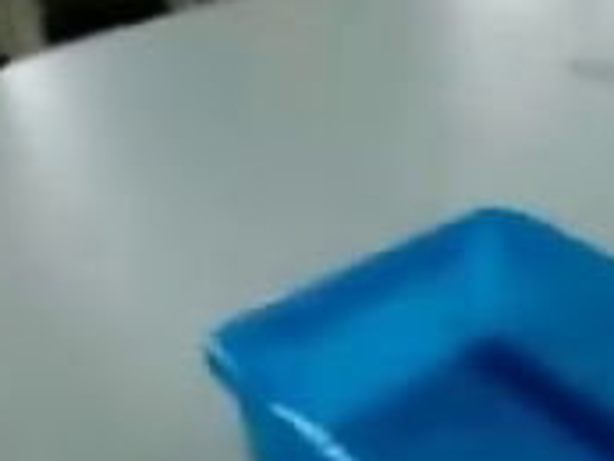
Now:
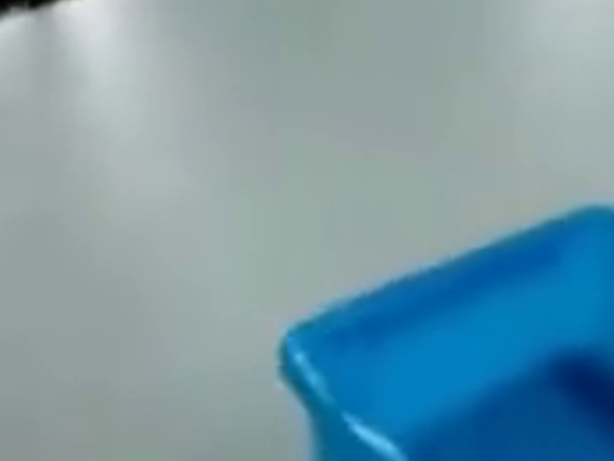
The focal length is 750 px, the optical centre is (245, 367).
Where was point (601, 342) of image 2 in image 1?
[505, 326]
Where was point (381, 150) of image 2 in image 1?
[305, 183]
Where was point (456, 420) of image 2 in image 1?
[377, 402]
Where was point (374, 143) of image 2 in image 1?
[298, 177]
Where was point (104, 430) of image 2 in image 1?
[63, 446]
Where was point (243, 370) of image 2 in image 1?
[181, 379]
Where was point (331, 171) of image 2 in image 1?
[260, 206]
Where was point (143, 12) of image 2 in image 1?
[84, 71]
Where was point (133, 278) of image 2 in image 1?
[82, 313]
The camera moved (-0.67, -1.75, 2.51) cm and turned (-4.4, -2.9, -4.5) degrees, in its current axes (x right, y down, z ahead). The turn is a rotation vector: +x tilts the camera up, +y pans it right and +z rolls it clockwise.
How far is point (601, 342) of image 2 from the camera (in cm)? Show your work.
Same point in image 1: (505, 326)
Lens distortion: too large to triangulate
Depth by eye ≈ 22.7 cm
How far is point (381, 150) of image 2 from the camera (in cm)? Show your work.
Same point in image 1: (305, 183)
Lens distortion: too large to triangulate
Depth by eye ≈ 36.4 cm
